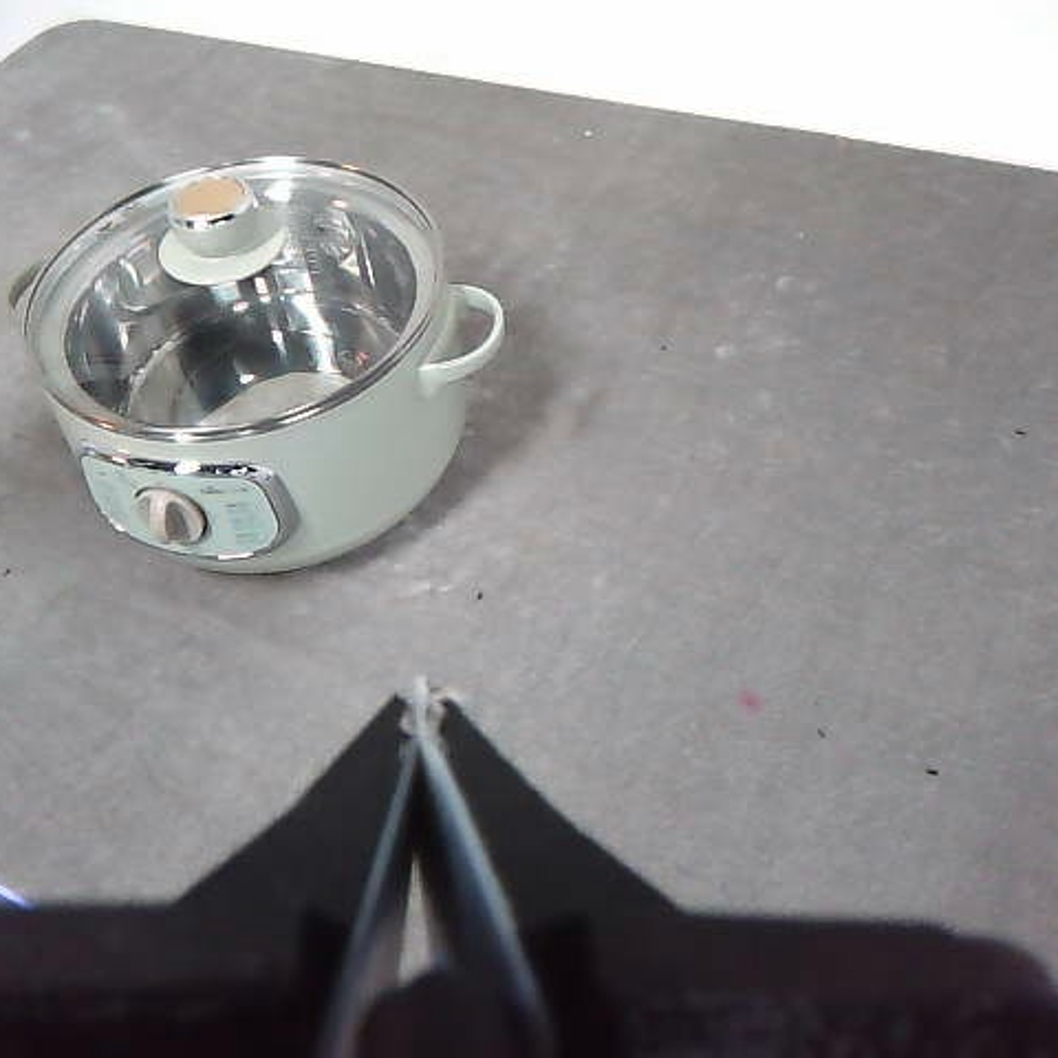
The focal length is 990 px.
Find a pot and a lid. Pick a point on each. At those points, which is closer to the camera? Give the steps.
Pot: pixel (247, 351), depth ≈ 65.3 cm
Lid: pixel (263, 258), depth ≈ 52.1 cm
Comparison: 52.1 < 65.3
Answer: lid
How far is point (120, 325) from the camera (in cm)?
60.8
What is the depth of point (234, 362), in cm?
65.4
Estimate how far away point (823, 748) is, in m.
0.497
